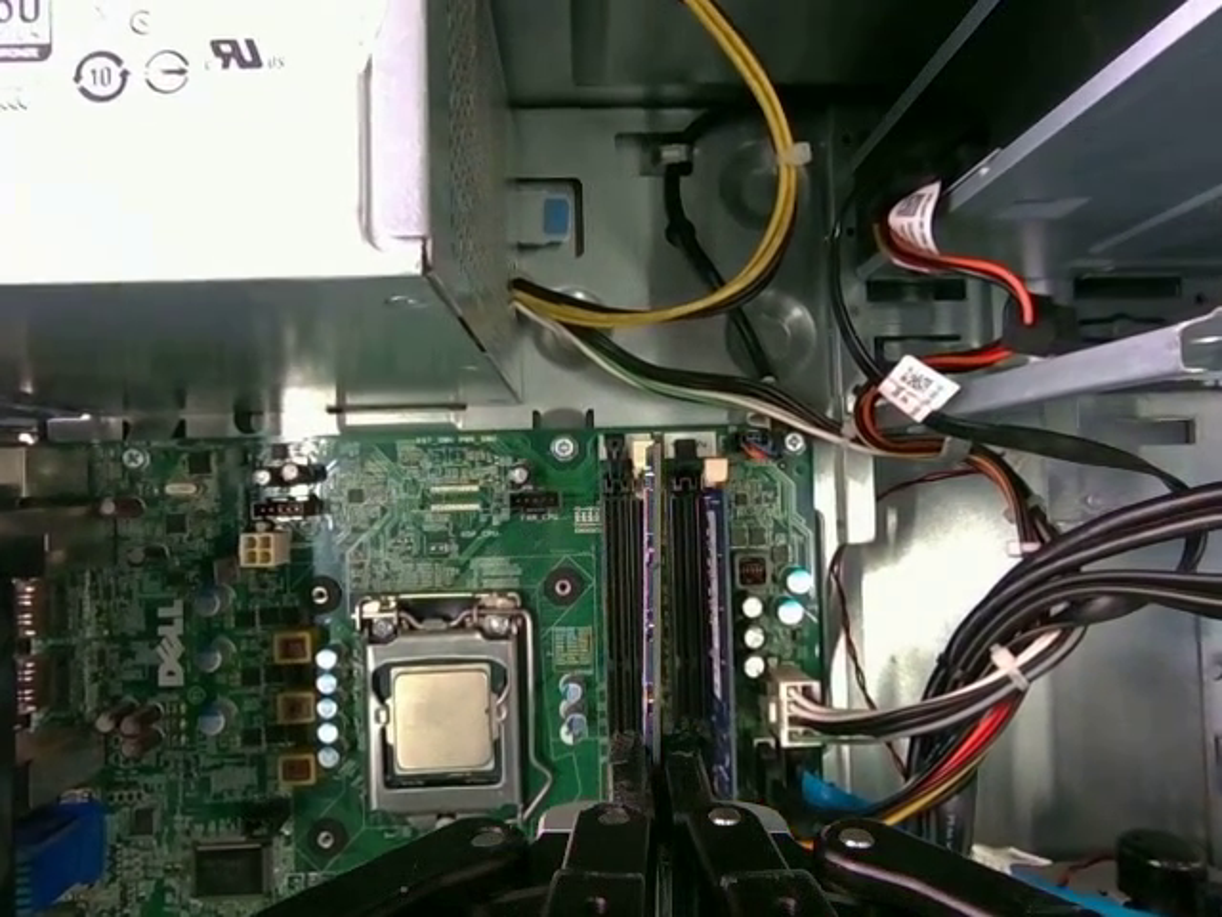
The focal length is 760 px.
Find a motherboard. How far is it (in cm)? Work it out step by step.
Position in the image: (333, 648)
Edges: (59, 681), (820, 661)
Apparent size = √((820 − 59)² + (681 − 661)²) = 761 px
True size ≈ 23.6 cm
Distance = focal length × true size / apparent size = 760 × 23.6 / 761 = 23.6 cm
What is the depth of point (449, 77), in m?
0.116
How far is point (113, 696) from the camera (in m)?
0.231
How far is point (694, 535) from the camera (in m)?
0.228
